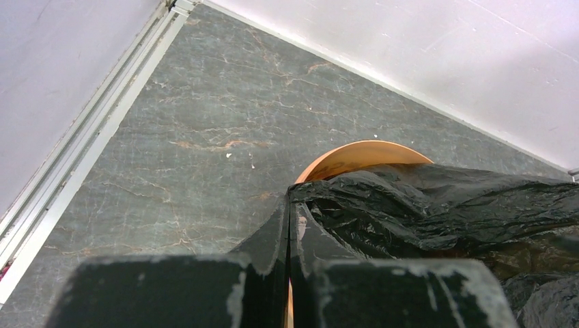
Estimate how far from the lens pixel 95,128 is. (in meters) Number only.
0.479
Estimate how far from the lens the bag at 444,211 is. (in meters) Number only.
0.214
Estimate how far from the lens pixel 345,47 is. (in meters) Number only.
0.681
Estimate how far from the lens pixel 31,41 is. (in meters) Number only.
0.361
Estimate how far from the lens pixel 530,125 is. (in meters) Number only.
0.748
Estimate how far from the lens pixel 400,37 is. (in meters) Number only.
0.628
